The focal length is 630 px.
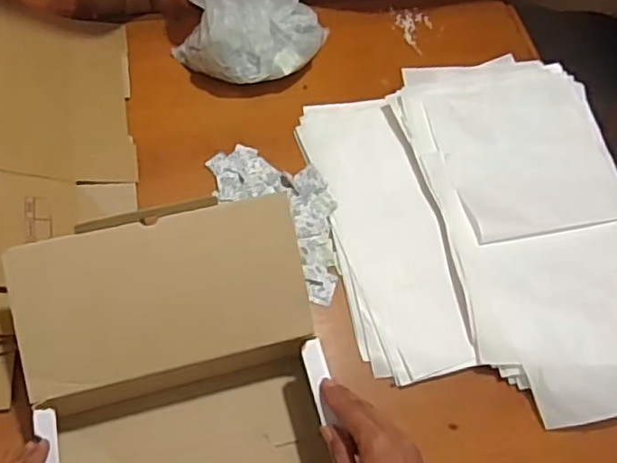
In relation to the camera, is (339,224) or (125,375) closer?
(125,375)

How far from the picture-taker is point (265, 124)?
85.4 centimetres

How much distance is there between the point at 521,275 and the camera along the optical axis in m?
0.79

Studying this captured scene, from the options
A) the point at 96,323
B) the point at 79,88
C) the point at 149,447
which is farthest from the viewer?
the point at 79,88

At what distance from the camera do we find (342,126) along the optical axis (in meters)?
0.86

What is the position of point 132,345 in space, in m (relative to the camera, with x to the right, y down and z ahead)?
(-0.176, 0.112, 0.616)

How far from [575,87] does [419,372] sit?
0.48 m

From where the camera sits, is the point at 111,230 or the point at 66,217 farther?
the point at 66,217

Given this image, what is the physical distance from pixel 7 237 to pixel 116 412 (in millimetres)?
229

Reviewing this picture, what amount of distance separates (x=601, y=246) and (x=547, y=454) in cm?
25.2

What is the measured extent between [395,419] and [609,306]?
0.914 feet

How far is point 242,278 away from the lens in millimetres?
640

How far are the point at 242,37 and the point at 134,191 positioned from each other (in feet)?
0.82

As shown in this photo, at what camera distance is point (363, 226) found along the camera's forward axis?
0.81m

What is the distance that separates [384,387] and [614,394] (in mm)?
237

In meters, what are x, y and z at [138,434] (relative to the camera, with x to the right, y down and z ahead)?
(-0.182, 0.212, 0.670)

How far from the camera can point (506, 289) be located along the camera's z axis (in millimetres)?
774

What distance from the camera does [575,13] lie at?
3.976 feet

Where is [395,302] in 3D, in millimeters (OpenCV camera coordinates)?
(96, 80, 766)

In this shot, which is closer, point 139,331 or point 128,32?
point 139,331

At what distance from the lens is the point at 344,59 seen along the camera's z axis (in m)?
0.91

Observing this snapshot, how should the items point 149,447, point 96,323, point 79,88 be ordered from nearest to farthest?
point 96,323, point 149,447, point 79,88

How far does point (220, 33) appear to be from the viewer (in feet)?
2.53
